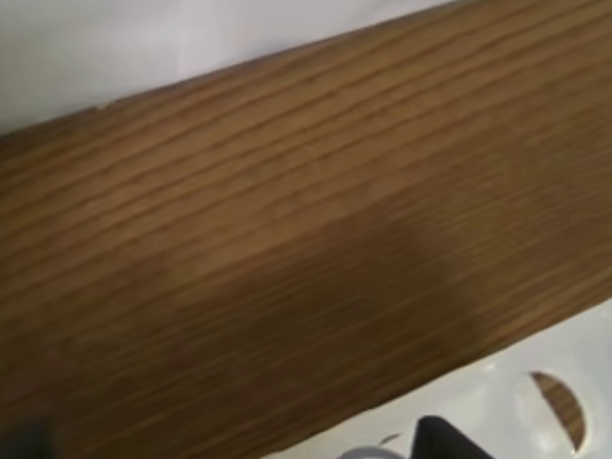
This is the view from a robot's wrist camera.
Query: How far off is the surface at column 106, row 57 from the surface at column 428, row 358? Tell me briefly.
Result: I get 15.6 cm.
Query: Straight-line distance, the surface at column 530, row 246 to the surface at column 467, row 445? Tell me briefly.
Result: Best guess: 18.6 cm.
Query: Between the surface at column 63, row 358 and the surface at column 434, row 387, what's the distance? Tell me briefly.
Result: About 13.0 cm, straight-line.
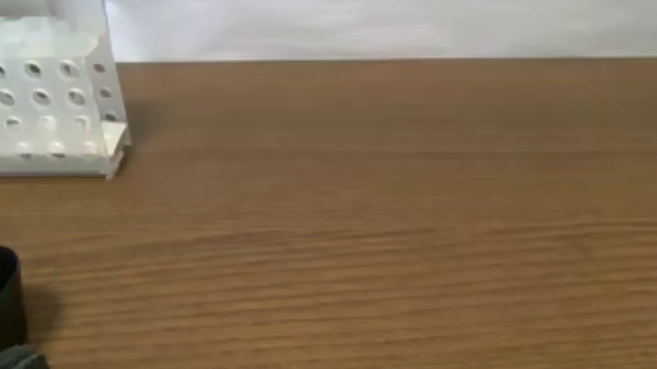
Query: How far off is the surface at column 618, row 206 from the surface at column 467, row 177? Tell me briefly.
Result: I get 9.9 cm.
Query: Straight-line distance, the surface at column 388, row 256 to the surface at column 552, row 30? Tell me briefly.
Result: Best guess: 32.9 cm.
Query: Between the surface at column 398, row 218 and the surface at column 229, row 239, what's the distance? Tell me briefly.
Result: About 10.3 cm, straight-line.
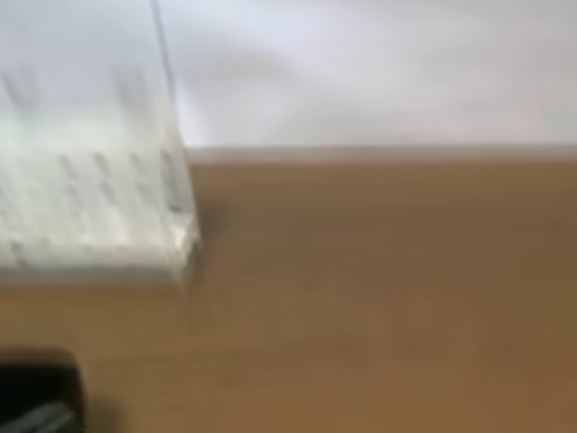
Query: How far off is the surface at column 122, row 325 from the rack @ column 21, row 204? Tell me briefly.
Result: I get 10.1 cm.
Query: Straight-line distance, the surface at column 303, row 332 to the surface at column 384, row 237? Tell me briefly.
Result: Best guess: 11.3 cm.
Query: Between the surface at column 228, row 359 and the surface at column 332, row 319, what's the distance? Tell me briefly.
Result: About 6.3 cm, straight-line.
